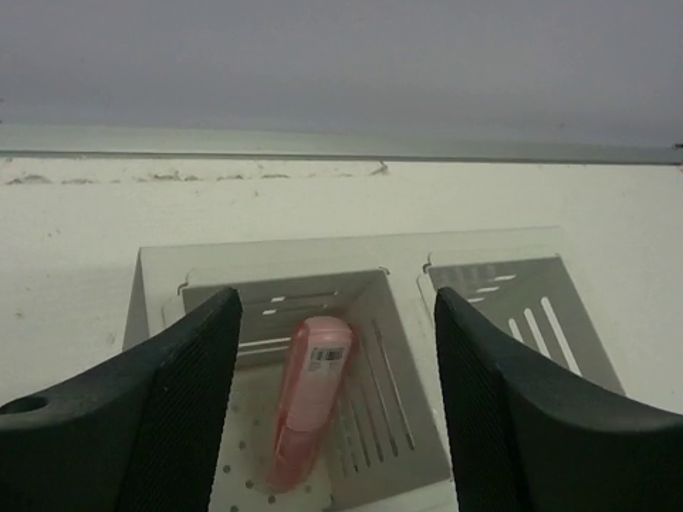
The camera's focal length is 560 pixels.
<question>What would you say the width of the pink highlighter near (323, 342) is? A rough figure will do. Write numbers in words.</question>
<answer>Two centimetres</answer>
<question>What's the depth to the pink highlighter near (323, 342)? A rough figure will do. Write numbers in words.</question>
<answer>Twenty-one centimetres</answer>
